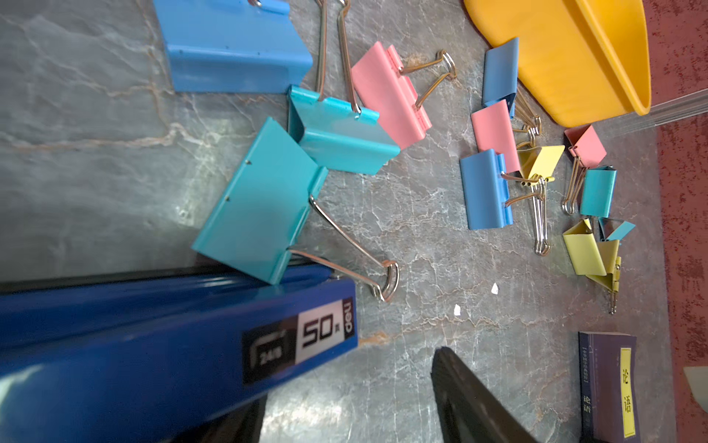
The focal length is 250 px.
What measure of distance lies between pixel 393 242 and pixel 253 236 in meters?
0.082

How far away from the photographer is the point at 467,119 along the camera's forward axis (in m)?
0.200

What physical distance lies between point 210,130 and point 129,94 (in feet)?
0.088

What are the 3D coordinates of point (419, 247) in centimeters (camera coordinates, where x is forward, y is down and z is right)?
(15.8, 1.7, 4.3)

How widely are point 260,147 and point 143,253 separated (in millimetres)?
54

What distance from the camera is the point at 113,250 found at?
0.275 ft

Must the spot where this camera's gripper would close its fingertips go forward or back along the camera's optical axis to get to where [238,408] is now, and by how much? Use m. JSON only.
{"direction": "back", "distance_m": 0.027}

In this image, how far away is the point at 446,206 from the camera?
0.579ft

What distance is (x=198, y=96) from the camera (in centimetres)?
10.1

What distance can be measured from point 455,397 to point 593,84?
0.945ft

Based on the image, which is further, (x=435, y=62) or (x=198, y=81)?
(x=435, y=62)

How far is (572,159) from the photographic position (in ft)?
1.013

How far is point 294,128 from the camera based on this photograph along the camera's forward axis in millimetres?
111

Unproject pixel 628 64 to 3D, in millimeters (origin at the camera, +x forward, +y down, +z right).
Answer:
(275, -161, 309)

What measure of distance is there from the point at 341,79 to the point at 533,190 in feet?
0.682

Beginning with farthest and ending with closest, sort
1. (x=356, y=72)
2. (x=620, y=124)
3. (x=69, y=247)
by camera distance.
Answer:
(x=620, y=124) → (x=356, y=72) → (x=69, y=247)

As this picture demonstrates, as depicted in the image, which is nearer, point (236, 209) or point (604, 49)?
point (236, 209)

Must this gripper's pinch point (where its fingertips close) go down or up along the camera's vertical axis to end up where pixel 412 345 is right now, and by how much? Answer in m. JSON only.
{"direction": "down", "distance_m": 0.020}

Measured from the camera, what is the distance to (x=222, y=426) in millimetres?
63

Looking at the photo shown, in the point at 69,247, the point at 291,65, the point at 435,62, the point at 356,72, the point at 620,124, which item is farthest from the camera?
the point at 620,124

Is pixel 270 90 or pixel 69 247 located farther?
pixel 270 90

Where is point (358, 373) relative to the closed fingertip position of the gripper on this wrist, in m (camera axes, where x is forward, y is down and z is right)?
(0.032, 0.024, 0.003)

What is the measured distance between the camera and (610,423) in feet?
0.821

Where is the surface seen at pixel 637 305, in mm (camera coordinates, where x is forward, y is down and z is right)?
(392, 127, 452)

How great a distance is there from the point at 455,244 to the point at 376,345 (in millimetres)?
88

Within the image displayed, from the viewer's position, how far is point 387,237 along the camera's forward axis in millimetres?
145

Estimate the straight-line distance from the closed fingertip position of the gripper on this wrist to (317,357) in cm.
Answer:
1.9
